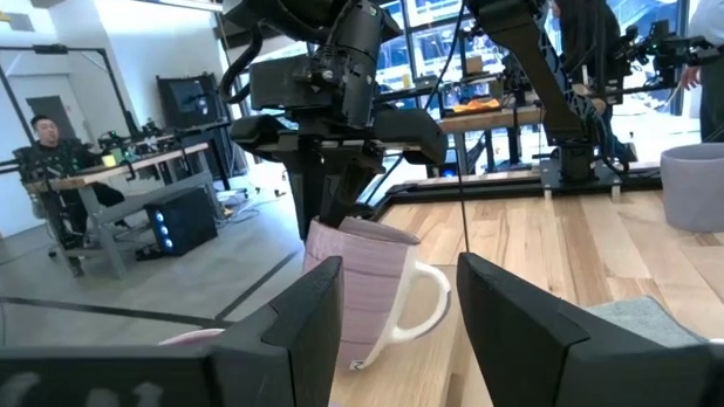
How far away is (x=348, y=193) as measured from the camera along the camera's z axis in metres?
0.31

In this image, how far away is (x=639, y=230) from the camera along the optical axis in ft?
1.57

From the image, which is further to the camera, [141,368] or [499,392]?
[499,392]

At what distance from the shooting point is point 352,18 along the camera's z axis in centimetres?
27.9

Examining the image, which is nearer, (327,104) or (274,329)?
(274,329)

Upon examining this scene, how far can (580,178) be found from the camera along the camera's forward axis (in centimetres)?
61.0

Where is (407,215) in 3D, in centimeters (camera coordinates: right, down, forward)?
(7.3, 2.0, 61.7)

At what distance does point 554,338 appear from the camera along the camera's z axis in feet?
0.20

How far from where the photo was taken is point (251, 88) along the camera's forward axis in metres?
0.28

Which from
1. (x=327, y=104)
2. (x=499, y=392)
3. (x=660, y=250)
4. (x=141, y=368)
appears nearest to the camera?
(x=141, y=368)

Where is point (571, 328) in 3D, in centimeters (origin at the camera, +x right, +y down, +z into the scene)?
(3.5, 2.1, 6.3)

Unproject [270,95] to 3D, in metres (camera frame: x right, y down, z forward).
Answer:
(-0.067, -0.079, 0.277)

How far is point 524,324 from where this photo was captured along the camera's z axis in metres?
0.07

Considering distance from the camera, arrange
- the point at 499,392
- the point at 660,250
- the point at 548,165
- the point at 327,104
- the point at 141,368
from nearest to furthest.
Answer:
the point at 141,368 < the point at 499,392 < the point at 327,104 < the point at 660,250 < the point at 548,165

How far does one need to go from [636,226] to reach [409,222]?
0.30m

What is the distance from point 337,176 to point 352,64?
84 mm

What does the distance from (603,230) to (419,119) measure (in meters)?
0.36

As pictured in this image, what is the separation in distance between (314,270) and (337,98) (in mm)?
196

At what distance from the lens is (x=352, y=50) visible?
27.9 centimetres

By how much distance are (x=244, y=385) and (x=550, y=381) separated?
0.162 feet

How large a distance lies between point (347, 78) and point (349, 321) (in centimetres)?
17.5

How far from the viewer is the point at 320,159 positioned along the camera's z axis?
298 millimetres
